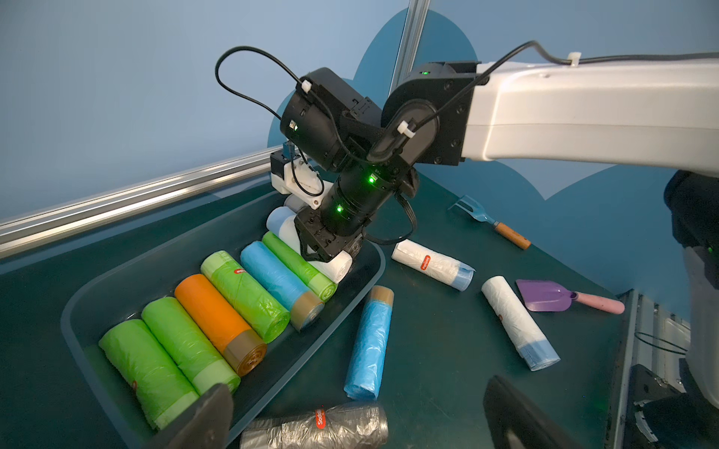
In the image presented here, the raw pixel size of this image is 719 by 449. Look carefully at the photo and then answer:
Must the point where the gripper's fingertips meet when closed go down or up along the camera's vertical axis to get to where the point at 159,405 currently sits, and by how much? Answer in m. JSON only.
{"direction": "down", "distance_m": 0.102}

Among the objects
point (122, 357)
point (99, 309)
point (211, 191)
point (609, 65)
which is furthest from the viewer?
point (211, 191)

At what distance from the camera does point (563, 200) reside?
556 millimetres

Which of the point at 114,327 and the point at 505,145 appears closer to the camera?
the point at 505,145

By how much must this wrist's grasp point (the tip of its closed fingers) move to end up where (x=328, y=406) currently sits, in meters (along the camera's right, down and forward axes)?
(-0.032, 0.140, 0.217)

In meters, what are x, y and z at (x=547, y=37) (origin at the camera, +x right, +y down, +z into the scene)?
(0.369, -0.366, 0.480)

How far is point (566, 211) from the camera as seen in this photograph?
56.1 cm

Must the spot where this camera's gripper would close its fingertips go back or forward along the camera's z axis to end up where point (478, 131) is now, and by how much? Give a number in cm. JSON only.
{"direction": "forward", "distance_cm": 8.1}

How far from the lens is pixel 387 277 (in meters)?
0.457

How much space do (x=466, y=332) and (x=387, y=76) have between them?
2.012 ft

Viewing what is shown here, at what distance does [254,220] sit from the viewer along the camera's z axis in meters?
0.430

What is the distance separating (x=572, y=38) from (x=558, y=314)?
18.85 inches

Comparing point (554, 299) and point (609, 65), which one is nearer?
point (609, 65)

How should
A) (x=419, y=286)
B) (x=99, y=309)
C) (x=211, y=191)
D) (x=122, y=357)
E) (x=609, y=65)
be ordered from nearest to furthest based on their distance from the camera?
(x=609, y=65) → (x=122, y=357) → (x=99, y=309) → (x=419, y=286) → (x=211, y=191)

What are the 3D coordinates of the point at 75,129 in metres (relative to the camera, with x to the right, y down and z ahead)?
(-0.369, -0.141, 0.332)

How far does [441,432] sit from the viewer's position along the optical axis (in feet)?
1.039

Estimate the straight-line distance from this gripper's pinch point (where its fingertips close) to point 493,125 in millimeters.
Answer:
175

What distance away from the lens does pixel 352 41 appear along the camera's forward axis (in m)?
0.540

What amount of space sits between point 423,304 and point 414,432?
0.177 meters

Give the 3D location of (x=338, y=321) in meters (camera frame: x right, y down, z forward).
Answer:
(-0.020, 0.092, 0.311)

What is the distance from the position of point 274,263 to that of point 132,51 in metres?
0.319

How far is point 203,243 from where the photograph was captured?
14.85 inches

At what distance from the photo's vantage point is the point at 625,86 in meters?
0.146

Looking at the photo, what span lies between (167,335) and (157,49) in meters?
0.357

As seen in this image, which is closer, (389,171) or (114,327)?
(389,171)

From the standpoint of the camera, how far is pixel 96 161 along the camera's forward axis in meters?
0.362

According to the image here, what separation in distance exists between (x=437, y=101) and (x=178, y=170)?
0.456 m
